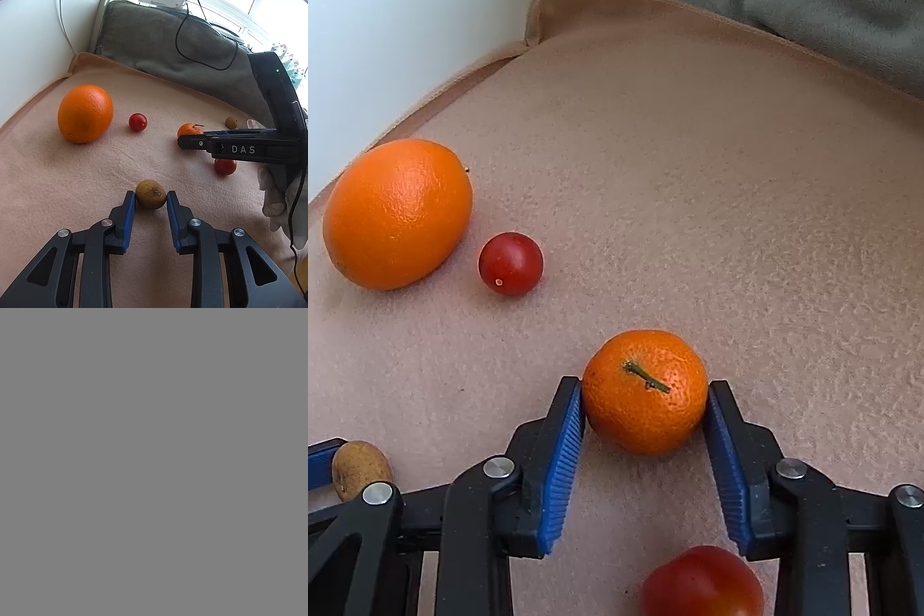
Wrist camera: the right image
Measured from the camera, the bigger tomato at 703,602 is 77 mm away.
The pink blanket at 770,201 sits 156 mm from the camera.
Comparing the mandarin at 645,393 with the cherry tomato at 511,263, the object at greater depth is the cherry tomato.
